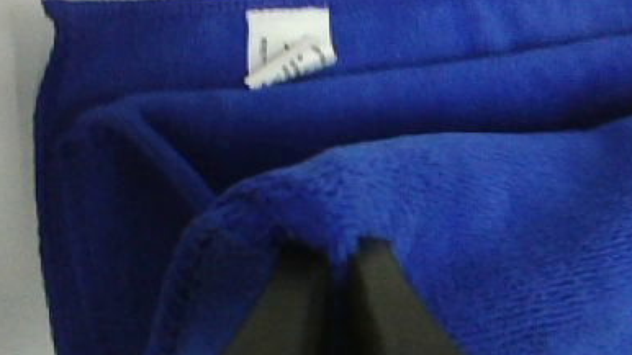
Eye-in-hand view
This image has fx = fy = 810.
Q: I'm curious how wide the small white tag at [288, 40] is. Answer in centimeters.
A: 2.5 centimetres
